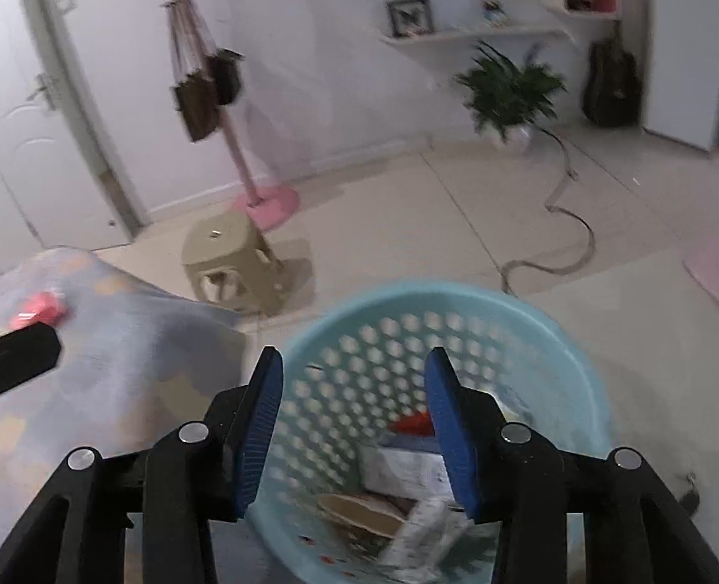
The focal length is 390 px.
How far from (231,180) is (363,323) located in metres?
1.635

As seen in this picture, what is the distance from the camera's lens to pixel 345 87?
1.523m

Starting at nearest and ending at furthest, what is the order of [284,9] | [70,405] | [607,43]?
1. [70,405]
2. [284,9]
3. [607,43]

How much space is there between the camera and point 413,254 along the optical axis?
51.07 inches

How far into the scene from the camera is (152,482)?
6.1cm

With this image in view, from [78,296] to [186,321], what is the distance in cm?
12.4

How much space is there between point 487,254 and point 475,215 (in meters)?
0.216

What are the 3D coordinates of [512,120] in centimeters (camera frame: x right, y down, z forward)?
(63.9, -70.2, 141.4)

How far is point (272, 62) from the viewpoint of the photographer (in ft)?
4.566

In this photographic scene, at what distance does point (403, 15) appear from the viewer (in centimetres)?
130.9

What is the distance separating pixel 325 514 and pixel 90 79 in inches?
73.49

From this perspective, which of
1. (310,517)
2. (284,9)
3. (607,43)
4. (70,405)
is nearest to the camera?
(70,405)

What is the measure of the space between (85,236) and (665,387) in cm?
229.4

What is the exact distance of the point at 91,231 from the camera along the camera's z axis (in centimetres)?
165.3

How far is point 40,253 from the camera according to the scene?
361mm

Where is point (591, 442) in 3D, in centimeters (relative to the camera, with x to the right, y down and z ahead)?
(15.3, 10.2, 21.2)

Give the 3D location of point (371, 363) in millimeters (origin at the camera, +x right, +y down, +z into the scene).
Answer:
(11, 67, 360)

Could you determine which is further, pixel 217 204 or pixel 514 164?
pixel 217 204

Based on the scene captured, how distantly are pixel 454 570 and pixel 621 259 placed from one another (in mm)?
1222

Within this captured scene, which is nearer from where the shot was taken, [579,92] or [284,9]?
[284,9]

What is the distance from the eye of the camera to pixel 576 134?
1.664 m

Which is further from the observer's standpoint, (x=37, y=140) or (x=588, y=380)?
(x=37, y=140)

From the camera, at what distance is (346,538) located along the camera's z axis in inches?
11.58
